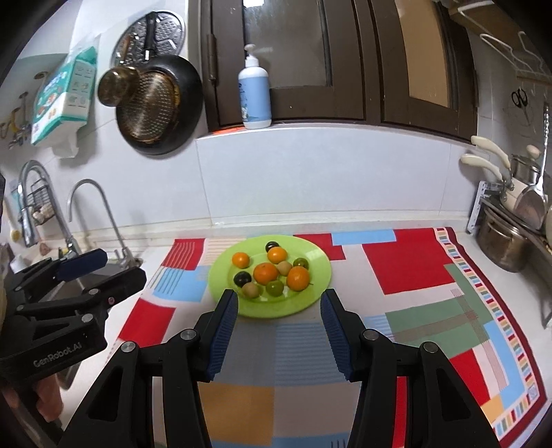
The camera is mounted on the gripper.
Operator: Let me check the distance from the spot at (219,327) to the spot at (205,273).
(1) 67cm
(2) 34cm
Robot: (2) 34cm
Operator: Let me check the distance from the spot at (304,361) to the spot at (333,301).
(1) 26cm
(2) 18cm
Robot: (2) 18cm
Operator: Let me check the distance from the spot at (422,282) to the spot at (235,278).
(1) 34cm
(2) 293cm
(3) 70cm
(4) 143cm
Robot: (1) 34cm
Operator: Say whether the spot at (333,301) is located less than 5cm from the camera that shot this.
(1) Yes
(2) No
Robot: (2) No
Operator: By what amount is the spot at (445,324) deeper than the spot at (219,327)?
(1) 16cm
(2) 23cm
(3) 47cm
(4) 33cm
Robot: (1) 16cm
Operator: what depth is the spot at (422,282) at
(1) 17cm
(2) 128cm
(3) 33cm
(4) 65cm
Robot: (3) 33cm
